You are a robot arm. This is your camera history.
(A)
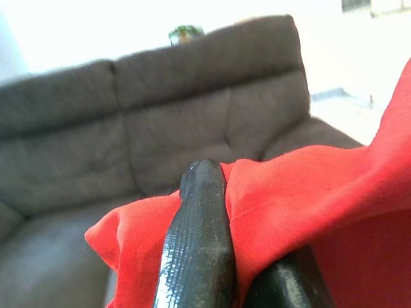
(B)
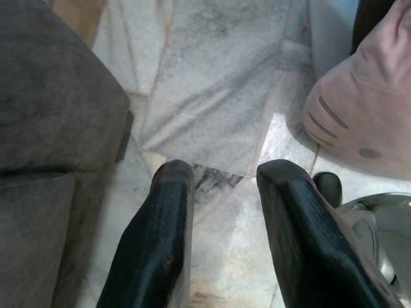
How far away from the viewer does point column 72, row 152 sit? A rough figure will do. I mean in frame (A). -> 987 mm
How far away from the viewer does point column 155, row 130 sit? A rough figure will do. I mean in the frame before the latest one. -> 966 mm
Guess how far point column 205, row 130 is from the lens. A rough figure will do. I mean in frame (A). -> 945 mm
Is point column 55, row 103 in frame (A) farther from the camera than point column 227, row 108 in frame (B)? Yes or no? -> yes
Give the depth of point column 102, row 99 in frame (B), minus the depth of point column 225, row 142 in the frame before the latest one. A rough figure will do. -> -478 mm
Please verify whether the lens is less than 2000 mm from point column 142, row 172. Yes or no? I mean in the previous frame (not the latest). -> yes
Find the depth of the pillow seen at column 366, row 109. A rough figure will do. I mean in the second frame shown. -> 375 mm
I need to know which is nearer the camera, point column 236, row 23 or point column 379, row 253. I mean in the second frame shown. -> point column 379, row 253
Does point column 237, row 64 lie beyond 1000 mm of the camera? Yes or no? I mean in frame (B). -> no
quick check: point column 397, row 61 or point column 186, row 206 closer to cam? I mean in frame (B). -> point column 186, row 206
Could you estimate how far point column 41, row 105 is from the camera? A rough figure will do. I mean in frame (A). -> 959 mm
